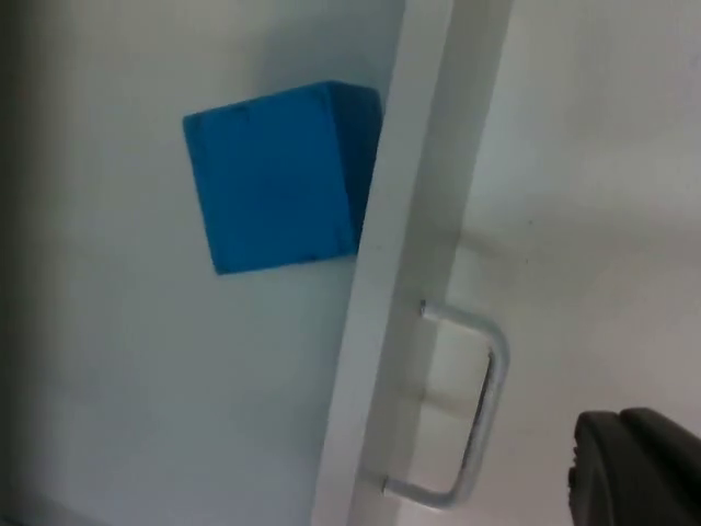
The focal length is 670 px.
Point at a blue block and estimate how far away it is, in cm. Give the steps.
Position in the image: (279, 176)
Edge pixels: (277, 94), (313, 261)
Size in the image = √((313 - 277)² + (261 - 94)²) = 171 px
True size ≈ 4.9 cm
Depth = focal length × true size / size in the image = 670 × 4.9 / 171 = 19.2 cm
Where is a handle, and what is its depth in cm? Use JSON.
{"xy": [481, 413], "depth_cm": 24.3}
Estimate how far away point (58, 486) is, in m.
0.317
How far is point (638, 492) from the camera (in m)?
0.089
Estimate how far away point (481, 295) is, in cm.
23.6
